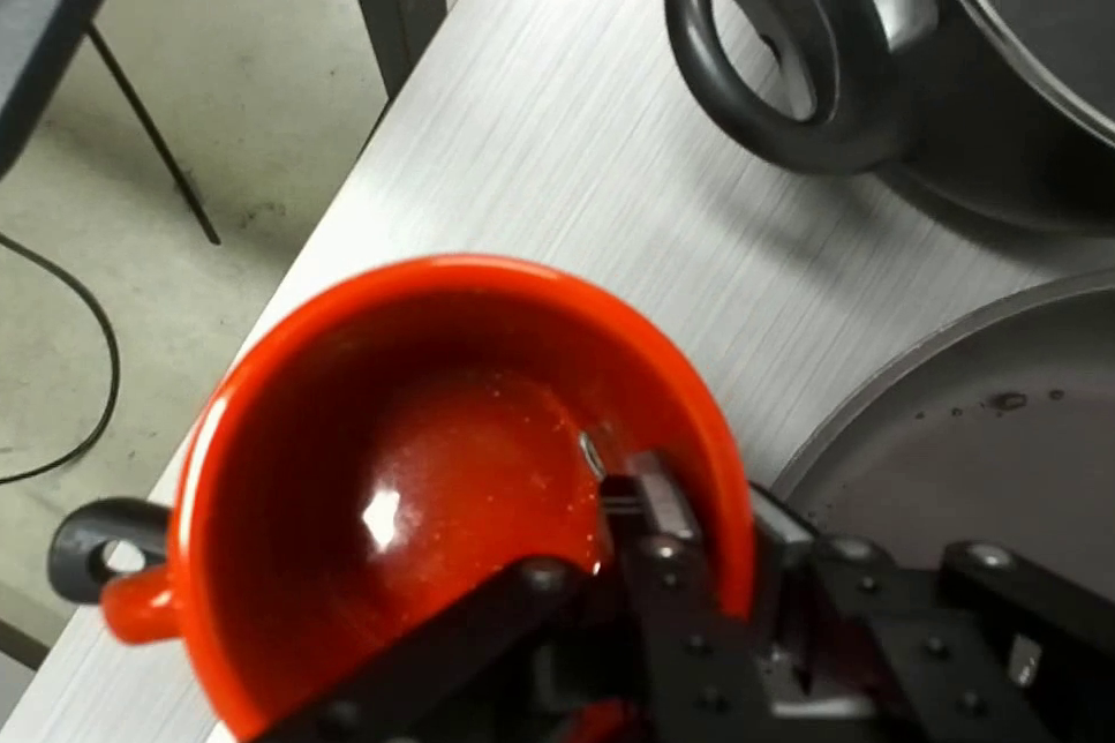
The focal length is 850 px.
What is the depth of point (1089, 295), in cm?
27.2
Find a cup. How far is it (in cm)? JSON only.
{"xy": [453, 485], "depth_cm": 20.5}
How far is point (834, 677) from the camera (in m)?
0.11
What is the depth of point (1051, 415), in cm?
32.5
